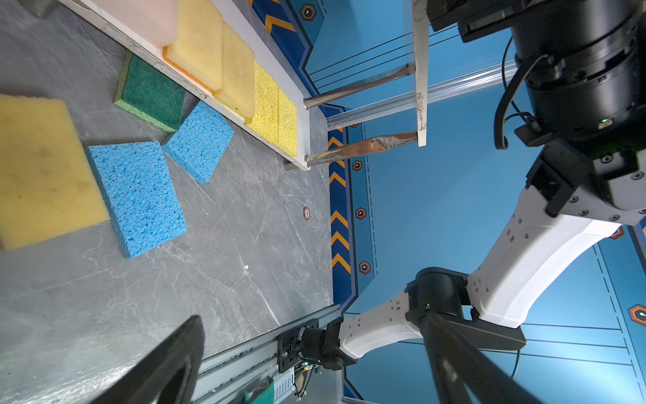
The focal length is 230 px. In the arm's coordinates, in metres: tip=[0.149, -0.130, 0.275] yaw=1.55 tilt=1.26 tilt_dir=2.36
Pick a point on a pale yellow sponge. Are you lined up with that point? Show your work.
Pale yellow sponge: pixel (50, 194)
Spot straight below the gripper: (36, 301)
Offset right in the picture ≈ -0.017 m (measured parallel to the ground, though from here the point appears right of the landing spot)
Offset up in the picture ≈ 0.086 m
Picture right, in the arm's axes = (cos(yaw), sin(yaw)) = (cos(1.55), sin(1.55)) = (0.021, 1.000)
Picture up, in the arm's axes = (-sin(yaw), cos(yaw)) = (-1.000, 0.021)
Move = offset right × picture right + offset up × picture up = -0.017 × (0.021, 1.000) + 0.086 × (-1.000, 0.021) = (-0.086, -0.015) m
New position = tip + move = (0.149, -0.130) + (-0.086, -0.015) = (0.063, -0.145) m
Distance to move = √((-0.086)² + (-0.015)²) = 0.087 m
Lined up (within 0.02 m)? 0.087 ≥ 0.02, so no
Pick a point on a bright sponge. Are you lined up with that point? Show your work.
Bright sponge: pixel (131, 170)
Spot straight below the gripper: (36, 301)
Offset right in the picture ≈ 0.041 m
Offset up in the picture ≈ 0.132 m
Picture right, in the arm's axes = (cos(yaw), sin(yaw)) = (cos(1.55), sin(1.55)) = (0.021, 1.000)
Picture up, in the arm's axes = (-sin(yaw), cos(yaw)) = (-1.000, 0.021)
Move = offset right × picture right + offset up × picture up = 0.041 × (0.021, 1.000) + 0.132 × (-1.000, 0.021) = (-0.131, 0.044) m
New position = tip + move = (0.149, -0.130) + (-0.131, 0.044) = (0.018, -0.086) m
Distance to move = √((-0.131)² + 0.044²) = 0.138 m
Lined up (within 0.02 m)? 0.138 ≥ 0.02, so no
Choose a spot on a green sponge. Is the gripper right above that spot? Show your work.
Green sponge: pixel (149, 96)
Spot straight below the gripper: (36, 301)
Offset right in the picture ≈ 0.038 m
Offset up in the picture ≈ 0.226 m
Picture right, in the arm's axes = (cos(yaw), sin(yaw)) = (cos(1.55), sin(1.55)) = (0.021, 1.000)
Picture up, in the arm's axes = (-sin(yaw), cos(yaw)) = (-1.000, 0.021)
Move = offset right × picture right + offset up × picture up = 0.038 × (0.021, 1.000) + 0.226 × (-1.000, 0.021) = (-0.225, 0.043) m
New position = tip + move = (0.149, -0.130) + (-0.225, 0.043) = (-0.076, -0.087) m
Distance to move = √((-0.225)² + 0.043²) = 0.229 m
Lined up (within 0.02 m)? 0.229 ≥ 0.02, so no
